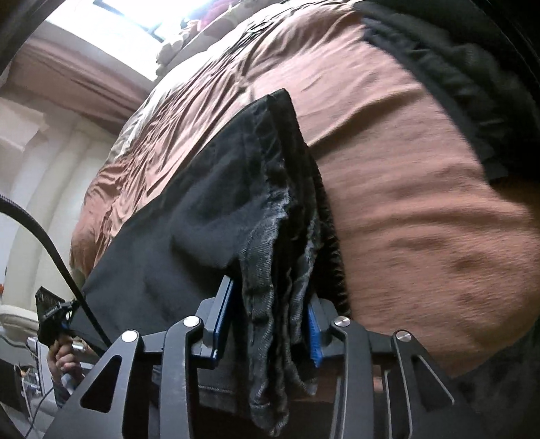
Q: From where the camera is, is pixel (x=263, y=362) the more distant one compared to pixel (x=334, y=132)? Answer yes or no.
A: No.
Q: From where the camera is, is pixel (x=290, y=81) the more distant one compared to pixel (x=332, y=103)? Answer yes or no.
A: Yes.
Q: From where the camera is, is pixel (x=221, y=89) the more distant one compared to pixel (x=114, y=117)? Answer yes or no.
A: No.
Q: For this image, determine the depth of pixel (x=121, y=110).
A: Its depth is about 129.3cm.
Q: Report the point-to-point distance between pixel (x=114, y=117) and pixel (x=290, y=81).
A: ~178.9cm
